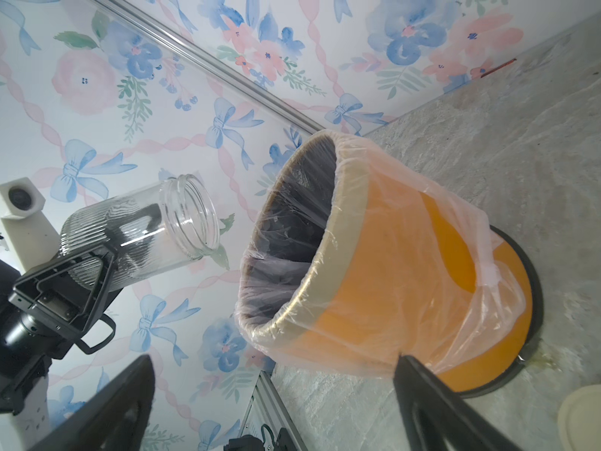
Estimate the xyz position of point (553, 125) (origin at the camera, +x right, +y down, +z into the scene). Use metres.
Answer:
(0.314, -0.116, 0.343)

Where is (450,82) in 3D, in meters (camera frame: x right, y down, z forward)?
(0.296, -0.264, 0.528)

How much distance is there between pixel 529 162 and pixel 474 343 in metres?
0.251

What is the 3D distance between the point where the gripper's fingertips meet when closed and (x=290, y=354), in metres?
0.152

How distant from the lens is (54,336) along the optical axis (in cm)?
21.7

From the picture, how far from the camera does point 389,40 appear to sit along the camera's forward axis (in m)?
0.492

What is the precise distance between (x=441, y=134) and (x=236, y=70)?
559 mm

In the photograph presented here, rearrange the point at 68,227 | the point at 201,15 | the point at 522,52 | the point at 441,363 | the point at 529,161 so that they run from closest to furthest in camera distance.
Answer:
the point at 68,227 < the point at 441,363 < the point at 529,161 < the point at 522,52 < the point at 201,15

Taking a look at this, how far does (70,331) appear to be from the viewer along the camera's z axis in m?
0.198

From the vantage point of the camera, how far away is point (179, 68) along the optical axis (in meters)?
0.681

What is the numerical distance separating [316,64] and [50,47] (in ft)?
2.083

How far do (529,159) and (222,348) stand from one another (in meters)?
0.766

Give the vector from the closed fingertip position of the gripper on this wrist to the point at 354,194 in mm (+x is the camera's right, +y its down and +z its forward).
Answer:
(48, -74, 106)

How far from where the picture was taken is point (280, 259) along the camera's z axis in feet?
1.224

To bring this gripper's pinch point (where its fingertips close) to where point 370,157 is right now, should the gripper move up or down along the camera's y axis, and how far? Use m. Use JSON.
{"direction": "up", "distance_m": 0.105}

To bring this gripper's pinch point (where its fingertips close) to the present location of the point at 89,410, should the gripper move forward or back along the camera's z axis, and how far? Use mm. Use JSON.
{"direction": "back", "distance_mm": 32}

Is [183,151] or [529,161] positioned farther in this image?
[183,151]

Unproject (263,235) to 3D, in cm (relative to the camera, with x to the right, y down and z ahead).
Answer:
(-5.8, 1.4, 37.5)

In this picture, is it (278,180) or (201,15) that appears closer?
(278,180)

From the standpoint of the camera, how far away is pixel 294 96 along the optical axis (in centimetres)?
73.6

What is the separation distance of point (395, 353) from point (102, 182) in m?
0.705

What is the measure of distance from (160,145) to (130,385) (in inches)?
27.79

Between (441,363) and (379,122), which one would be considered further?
(379,122)

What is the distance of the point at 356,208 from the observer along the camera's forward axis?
19.8 centimetres

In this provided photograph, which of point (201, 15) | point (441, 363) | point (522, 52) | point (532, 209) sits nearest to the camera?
point (441, 363)

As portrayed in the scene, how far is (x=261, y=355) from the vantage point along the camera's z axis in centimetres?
77.3

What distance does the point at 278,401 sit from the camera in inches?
25.20
